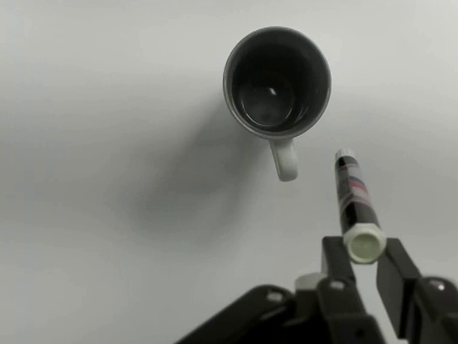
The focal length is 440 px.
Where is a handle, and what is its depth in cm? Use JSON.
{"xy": [284, 154], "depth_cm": 37.3}
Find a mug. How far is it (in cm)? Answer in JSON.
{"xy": [275, 84], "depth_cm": 45.7}
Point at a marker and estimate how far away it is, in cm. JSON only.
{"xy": [363, 235], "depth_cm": 16.1}
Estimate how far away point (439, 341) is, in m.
0.106
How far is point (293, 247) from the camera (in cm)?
49.5
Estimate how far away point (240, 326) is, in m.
0.107
